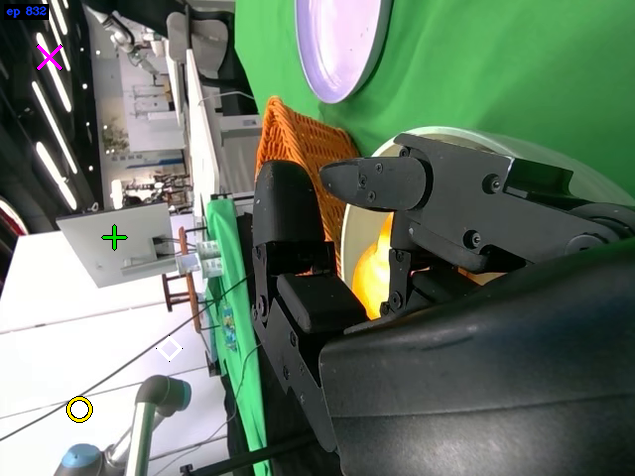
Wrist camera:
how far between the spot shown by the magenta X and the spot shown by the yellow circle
~4.84m.
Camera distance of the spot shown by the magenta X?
~4.77m.
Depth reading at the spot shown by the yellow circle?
~1.72m.
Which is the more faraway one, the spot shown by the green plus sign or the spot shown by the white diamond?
The spot shown by the white diamond.
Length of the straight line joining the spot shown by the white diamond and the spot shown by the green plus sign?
~0.83m.
